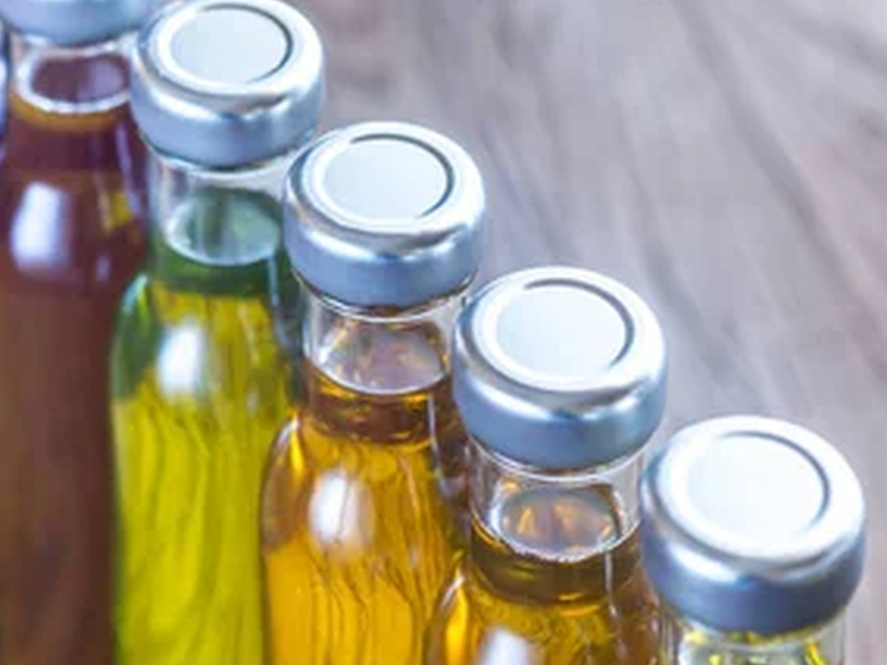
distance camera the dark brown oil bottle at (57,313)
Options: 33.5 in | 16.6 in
33.5 in
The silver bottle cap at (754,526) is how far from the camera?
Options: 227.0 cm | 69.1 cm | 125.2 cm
69.1 cm
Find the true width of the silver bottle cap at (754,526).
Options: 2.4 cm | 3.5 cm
3.5 cm
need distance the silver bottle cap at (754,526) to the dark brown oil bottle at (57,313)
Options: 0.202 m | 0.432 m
0.202 m
